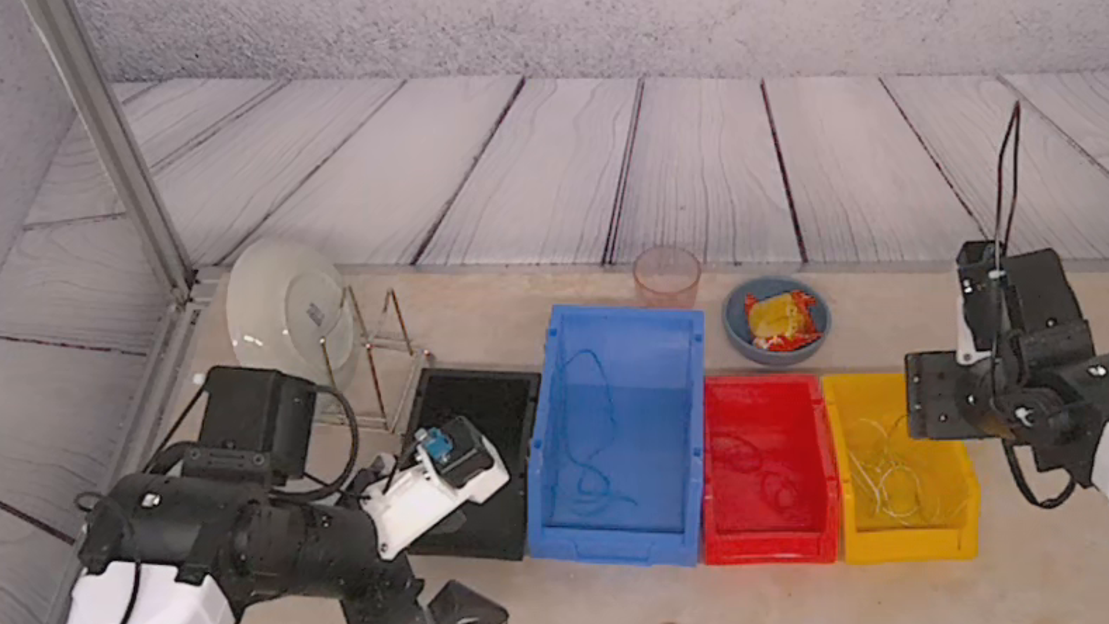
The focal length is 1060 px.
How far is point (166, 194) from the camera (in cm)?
119.0
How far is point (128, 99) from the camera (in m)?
1.094
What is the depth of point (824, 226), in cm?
123.0
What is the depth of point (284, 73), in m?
1.077
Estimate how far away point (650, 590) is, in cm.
97.0
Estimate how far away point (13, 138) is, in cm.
96.2
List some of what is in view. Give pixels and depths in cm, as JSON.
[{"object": "blue cable", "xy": [609, 395], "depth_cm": 110.9}, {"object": "blue bowl", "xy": [761, 287], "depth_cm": 116.2}, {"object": "red yellow snack packet", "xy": [782, 321], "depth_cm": 113.3}, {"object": "pink plastic cup", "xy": [672, 278], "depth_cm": 115.3}]
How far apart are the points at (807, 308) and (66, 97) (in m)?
0.786
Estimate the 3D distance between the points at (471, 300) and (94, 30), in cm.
46.4
